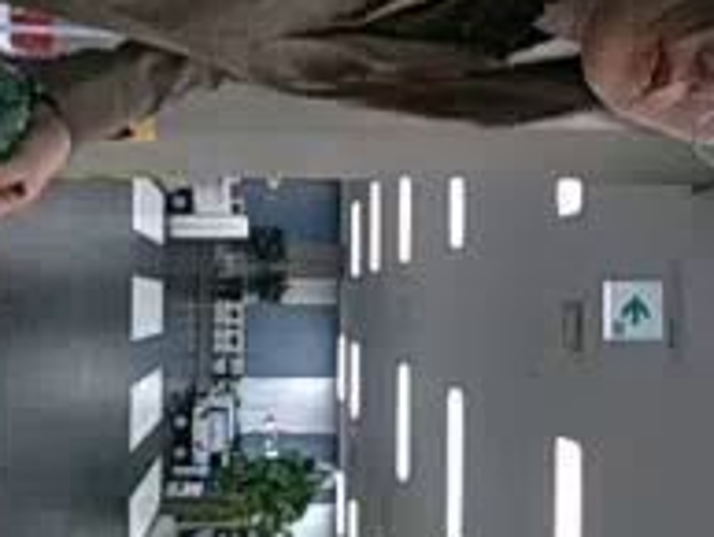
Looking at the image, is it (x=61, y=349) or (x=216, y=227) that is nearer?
(x=61, y=349)

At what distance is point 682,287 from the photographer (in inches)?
126.54

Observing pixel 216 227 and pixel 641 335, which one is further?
pixel 216 227

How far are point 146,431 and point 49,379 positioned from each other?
3.434 metres

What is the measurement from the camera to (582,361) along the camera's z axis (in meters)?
4.163

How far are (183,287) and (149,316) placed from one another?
134.0 centimetres

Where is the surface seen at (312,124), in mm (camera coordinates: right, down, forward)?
(-126, -387, 2166)

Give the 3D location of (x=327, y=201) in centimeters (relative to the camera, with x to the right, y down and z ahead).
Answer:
(-37.7, -77.3, 941.0)

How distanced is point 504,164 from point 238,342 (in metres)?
6.759

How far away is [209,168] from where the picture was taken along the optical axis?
2677mm

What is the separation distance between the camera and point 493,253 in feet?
18.957

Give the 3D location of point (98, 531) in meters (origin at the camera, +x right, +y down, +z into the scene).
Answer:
(-1.786, 1.811, 5.303)

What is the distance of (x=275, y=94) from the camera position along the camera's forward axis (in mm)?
2129

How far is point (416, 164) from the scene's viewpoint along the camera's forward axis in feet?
8.909

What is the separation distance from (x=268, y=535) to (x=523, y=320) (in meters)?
4.844

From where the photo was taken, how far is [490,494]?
18.789 feet

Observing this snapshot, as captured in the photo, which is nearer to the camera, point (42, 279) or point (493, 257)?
point (42, 279)

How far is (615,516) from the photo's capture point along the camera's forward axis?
374.4 cm

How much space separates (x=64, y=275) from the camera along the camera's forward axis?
14.382 ft

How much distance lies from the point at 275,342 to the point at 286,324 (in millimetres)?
249

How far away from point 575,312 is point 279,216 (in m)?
5.496

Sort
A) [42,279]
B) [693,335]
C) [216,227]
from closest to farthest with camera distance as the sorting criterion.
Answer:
1. [693,335]
2. [42,279]
3. [216,227]

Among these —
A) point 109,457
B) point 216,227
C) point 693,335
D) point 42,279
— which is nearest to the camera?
point 693,335
